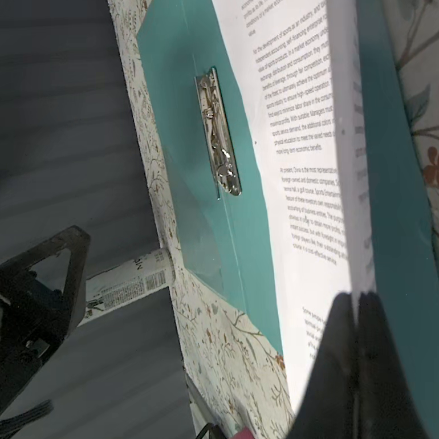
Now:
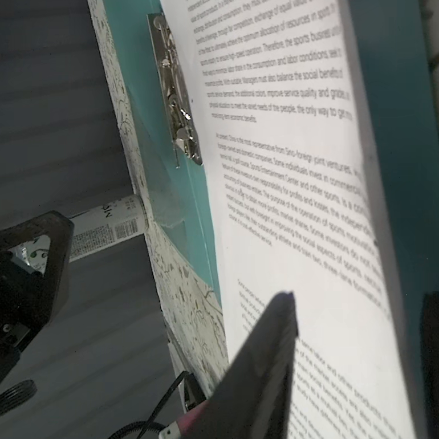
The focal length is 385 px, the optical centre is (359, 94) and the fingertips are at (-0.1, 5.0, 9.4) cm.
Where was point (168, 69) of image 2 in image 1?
[213, 121]
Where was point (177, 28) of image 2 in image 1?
[240, 79]
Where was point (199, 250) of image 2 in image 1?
[232, 278]
